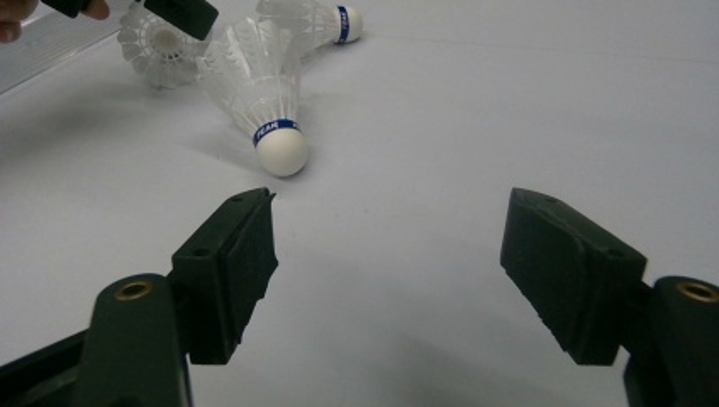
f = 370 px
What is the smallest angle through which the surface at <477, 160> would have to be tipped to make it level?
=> ~0 deg.
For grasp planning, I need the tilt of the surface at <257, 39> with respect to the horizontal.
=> ~42 deg.
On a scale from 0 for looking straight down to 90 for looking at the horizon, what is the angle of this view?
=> ~43 deg.
